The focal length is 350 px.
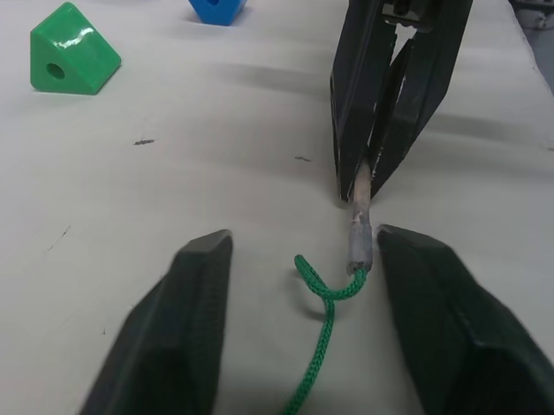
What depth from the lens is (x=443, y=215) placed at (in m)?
0.110

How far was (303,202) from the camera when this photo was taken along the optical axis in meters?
0.115

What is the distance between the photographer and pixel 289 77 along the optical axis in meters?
0.167

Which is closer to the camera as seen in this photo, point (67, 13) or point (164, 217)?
point (164, 217)

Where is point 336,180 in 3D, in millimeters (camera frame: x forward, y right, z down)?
(121, 21, -9)

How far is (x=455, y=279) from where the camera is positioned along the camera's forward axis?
66 millimetres

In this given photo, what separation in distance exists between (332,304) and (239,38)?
0.536 feet

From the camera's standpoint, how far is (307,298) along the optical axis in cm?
9.5

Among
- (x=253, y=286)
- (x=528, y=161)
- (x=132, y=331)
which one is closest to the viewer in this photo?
(x=132, y=331)

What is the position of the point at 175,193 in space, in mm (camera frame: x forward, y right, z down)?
(119, -35, -5)

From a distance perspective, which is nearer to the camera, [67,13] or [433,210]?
[433,210]

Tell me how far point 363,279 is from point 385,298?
11mm

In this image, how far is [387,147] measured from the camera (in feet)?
0.332

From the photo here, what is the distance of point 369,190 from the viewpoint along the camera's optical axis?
0.351 feet

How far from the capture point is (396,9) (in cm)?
9.8

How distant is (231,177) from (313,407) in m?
0.077

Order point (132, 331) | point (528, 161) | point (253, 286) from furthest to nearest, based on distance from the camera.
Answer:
1. point (528, 161)
2. point (253, 286)
3. point (132, 331)

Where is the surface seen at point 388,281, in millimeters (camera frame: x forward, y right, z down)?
(90, 29, 19)

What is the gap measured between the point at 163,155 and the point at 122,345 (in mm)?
86

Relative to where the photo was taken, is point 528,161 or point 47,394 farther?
point 528,161

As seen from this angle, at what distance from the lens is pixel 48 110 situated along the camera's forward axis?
153 mm

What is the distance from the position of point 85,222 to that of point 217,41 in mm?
131
